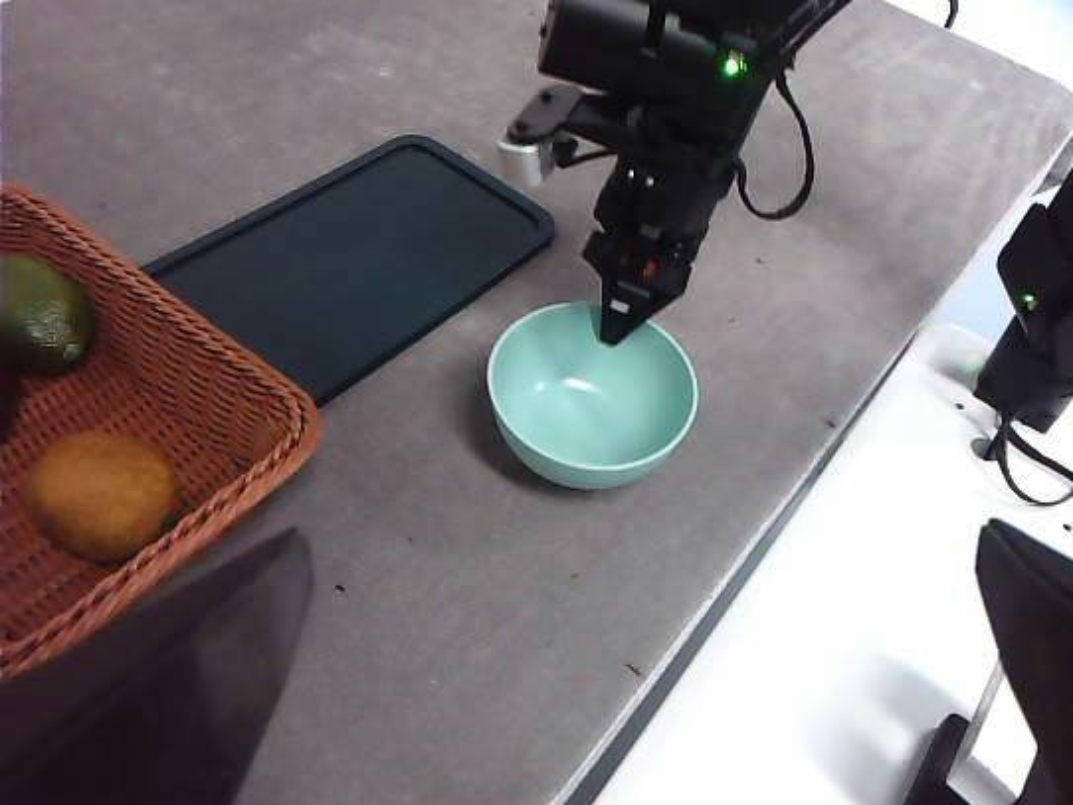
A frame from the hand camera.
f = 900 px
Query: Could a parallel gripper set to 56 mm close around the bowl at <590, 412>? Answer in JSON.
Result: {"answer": false}
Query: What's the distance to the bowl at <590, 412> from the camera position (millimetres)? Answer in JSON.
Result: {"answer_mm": 566}
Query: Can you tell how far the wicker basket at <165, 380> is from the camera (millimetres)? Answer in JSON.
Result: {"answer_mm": 510}
